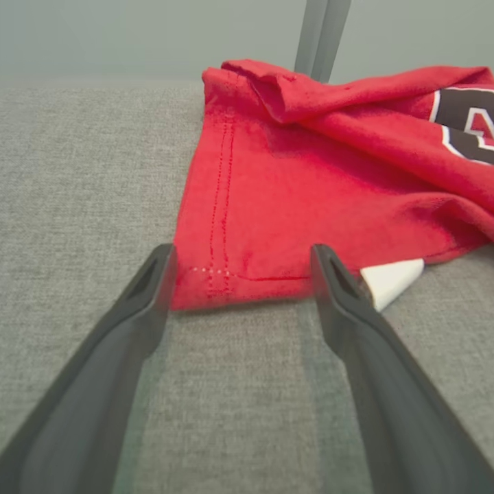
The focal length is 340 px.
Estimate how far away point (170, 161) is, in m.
0.157
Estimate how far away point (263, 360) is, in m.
0.097
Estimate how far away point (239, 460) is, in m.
0.080
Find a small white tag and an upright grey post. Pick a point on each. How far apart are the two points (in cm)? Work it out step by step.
Small white tag: pixel (390, 281), depth ~ 10.4 cm
Upright grey post: pixel (319, 37), depth ~ 50.9 cm
Offset in the image plane ~ 32.7 cm
Depth offset = 50.9 - 10.4 = 40.5 cm
Straight-line distance = sqrt(offset in the image plane**2 + depth offset**2) = sqrt(32.7**2 + 40.5**2) = 52.1 cm
